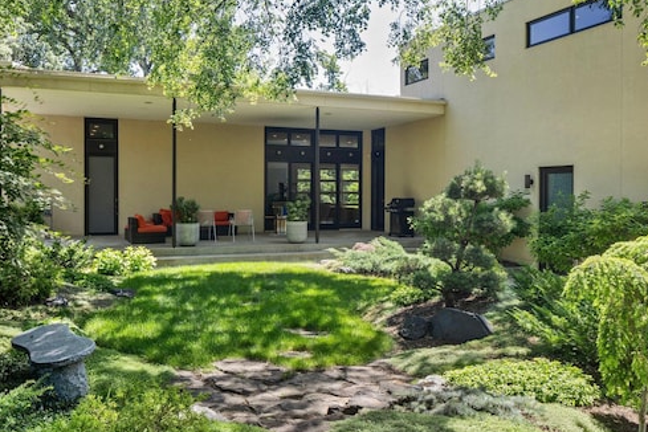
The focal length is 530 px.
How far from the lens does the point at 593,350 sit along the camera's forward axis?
4.26 meters

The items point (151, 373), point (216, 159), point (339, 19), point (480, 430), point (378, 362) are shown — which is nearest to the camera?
point (480, 430)

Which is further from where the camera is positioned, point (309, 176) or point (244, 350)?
point (309, 176)

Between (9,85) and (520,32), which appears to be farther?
(520,32)

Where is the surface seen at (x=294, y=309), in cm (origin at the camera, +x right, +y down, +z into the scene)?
(-37, 115, 649)

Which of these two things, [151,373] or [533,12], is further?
[533,12]

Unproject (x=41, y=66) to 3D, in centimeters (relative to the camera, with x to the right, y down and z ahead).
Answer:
(-1105, -584, 1998)

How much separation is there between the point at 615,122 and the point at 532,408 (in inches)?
287

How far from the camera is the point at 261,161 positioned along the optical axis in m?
15.0

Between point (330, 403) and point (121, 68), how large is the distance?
685 cm

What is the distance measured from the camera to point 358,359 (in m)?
4.99

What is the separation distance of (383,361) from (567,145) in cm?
692

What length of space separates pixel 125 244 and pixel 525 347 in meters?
8.95

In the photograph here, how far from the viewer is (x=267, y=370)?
450 centimetres

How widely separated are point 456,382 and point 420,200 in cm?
1038

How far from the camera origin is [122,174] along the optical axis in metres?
13.3

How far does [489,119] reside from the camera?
11792 mm

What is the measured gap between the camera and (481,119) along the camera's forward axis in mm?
12020

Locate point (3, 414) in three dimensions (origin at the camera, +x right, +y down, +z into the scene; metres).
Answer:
(-1.66, 1.03, 2.61)

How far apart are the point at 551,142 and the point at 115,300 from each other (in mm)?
8306

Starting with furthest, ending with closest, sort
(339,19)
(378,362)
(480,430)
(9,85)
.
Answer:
(9,85) → (339,19) → (378,362) → (480,430)

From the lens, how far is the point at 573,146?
32.6 ft

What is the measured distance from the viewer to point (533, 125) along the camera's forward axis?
10.7 metres
